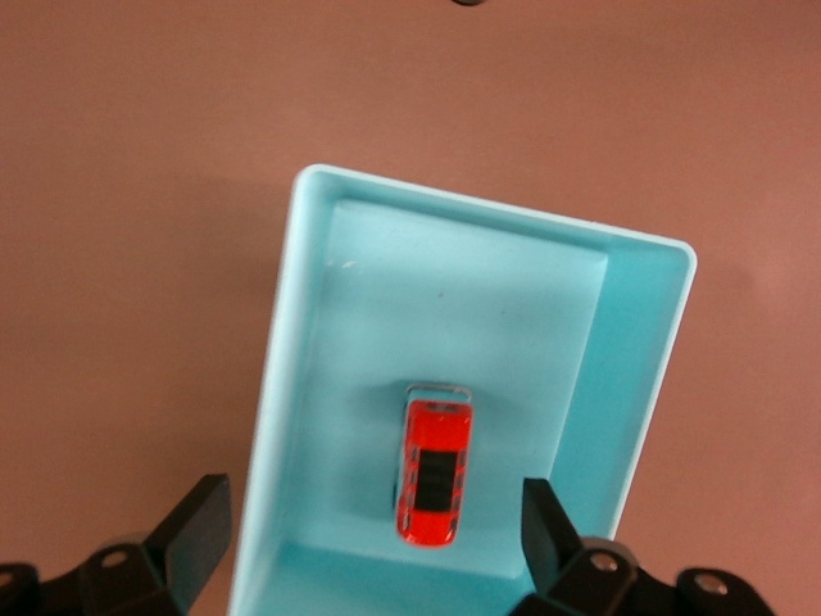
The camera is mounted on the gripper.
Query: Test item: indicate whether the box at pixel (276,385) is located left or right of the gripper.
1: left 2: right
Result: 1: left
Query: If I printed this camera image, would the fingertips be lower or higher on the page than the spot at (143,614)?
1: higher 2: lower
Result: 1: higher
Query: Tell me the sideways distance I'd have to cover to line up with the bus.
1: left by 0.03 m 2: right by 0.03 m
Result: 2: right by 0.03 m
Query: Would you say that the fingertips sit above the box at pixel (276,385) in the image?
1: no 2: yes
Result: 1: no
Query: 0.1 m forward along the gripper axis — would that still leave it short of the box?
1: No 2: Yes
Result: 2: Yes
